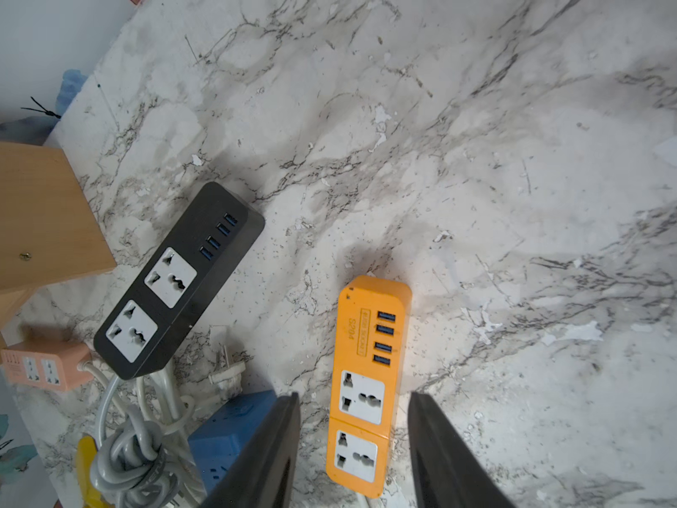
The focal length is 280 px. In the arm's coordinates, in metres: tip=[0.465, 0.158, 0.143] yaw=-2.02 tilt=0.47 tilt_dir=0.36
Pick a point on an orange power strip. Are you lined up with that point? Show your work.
Orange power strip: pixel (373, 300)
Going straight down, the gripper lands at: (401, 310)
Gap right in the image: about -0.020 m
Gap up in the image: about 0.004 m
Image right, in the arm's axes = (cos(yaw), sin(yaw)) = (cos(-2.02), sin(-2.02)) = (-0.434, -0.901)
Image up, in the arm's axes = (-sin(yaw), cos(yaw)) = (0.901, -0.434)
Move = gap right * image right + gap up * image up = -0.020 * (-0.434, -0.901) + 0.004 * (0.901, -0.434) = (0.012, 0.016) m
New position = tip + move = (0.465, 0.158) + (0.012, 0.016) = (0.477, 0.174) m
Distance to move = sqrt(0.012^2 + 0.016^2) = 0.02000 m
Lined up (within 0.02 m)? 0.02000 >= 0.02, so no
